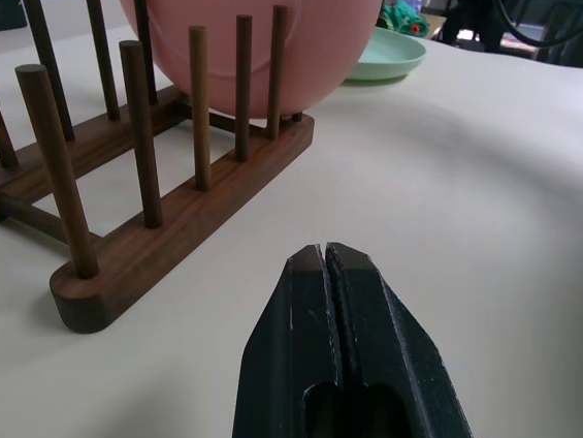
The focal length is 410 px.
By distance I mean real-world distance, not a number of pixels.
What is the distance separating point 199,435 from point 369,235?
0.13 m

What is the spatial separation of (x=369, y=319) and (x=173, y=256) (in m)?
0.13

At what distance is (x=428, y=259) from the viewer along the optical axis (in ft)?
0.68

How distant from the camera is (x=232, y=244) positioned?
0.20 m

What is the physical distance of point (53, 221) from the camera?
0.616 feet

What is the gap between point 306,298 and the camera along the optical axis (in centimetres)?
7.4

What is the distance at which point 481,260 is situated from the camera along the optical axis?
0.696 feet

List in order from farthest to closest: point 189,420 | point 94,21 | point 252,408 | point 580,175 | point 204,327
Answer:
point 580,175, point 94,21, point 204,327, point 189,420, point 252,408

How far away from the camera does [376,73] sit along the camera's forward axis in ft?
1.40

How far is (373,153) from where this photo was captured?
301 millimetres

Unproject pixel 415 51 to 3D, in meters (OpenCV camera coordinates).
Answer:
(0.145, -0.197, 0.478)

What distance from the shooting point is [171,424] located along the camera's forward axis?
129 millimetres

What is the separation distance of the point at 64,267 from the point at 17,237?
0.06m

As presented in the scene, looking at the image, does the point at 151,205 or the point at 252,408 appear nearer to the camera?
the point at 252,408

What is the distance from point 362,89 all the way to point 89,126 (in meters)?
0.27

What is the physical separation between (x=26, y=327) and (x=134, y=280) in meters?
0.04

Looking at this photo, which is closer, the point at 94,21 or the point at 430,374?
the point at 430,374

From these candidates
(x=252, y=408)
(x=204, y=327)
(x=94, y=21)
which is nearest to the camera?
(x=252, y=408)

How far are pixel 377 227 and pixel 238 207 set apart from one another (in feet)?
0.26

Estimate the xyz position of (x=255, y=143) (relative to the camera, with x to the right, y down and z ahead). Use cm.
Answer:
(-2.3, -4.8, 25.6)

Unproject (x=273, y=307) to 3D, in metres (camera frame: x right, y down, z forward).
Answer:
(-0.003, 0.016, 0.074)

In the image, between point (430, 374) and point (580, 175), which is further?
point (580, 175)

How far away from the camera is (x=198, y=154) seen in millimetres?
198
